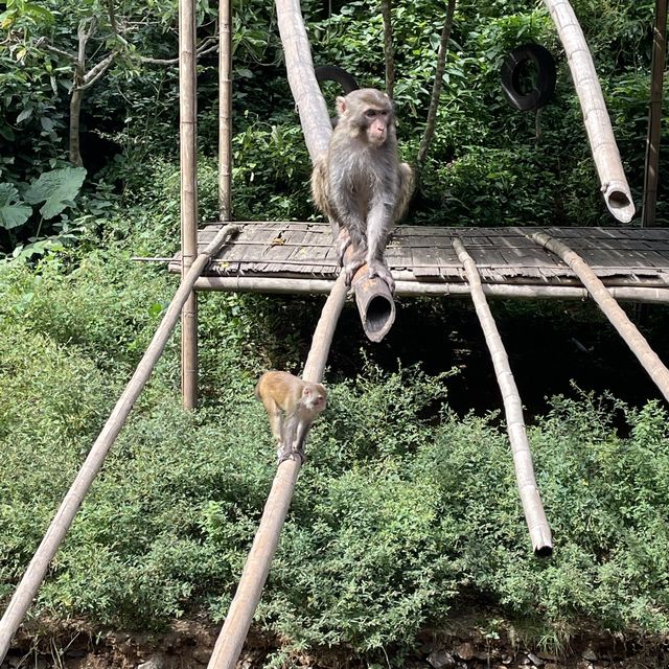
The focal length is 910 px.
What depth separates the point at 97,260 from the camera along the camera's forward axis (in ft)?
28.8

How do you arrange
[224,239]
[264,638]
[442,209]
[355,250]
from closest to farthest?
[355,250] < [264,638] < [224,239] < [442,209]

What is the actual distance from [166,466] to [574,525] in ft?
8.84

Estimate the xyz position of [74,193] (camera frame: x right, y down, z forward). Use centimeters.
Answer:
(-272, -147, 958)

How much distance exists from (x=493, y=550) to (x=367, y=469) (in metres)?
1.20

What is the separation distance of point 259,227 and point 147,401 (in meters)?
1.75

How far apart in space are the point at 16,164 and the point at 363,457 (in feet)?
18.7

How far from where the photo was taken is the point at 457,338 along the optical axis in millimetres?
9164

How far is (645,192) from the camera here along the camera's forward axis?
8250mm

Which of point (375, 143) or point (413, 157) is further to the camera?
point (413, 157)

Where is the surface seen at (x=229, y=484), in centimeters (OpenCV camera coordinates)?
(-70, 101, 613)

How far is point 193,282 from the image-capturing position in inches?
247

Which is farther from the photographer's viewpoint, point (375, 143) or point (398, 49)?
point (398, 49)

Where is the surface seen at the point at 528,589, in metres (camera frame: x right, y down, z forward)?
(1.17, 1.54, 5.54)

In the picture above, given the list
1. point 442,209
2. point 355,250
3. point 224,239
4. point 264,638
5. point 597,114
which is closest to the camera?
point 597,114

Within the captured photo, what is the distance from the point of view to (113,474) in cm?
623

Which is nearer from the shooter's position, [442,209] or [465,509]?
[465,509]

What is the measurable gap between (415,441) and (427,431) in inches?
8.0

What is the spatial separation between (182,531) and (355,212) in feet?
8.21

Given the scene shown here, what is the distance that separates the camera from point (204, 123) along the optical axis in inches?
403

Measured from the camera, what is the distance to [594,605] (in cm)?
547

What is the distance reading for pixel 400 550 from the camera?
5.69m

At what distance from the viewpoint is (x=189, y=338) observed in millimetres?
6891
